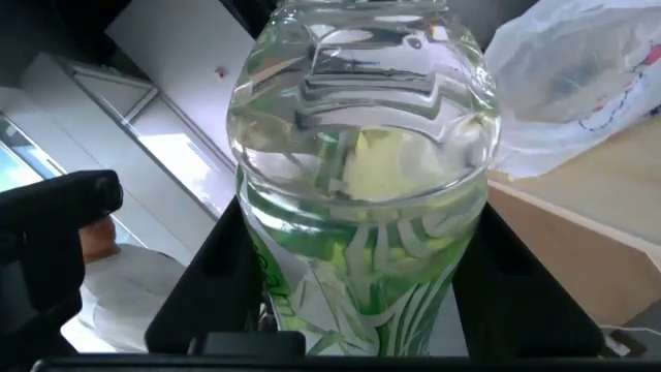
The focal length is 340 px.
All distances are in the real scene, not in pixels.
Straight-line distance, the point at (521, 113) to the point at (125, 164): 71in.
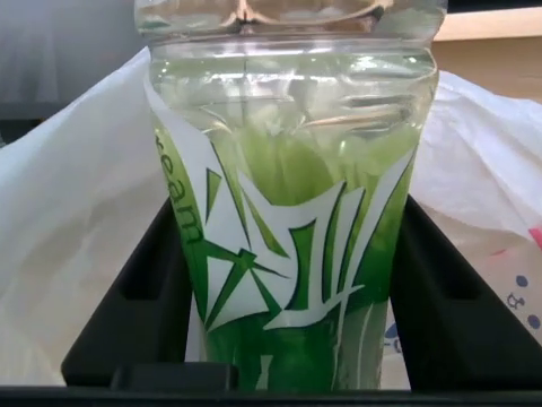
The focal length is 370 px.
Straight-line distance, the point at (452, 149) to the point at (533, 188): 2in.
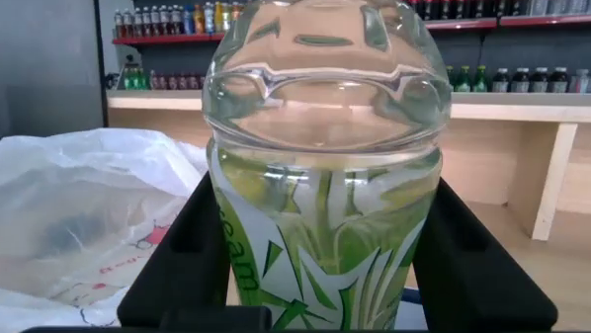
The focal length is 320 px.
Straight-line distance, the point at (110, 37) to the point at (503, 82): 86in.
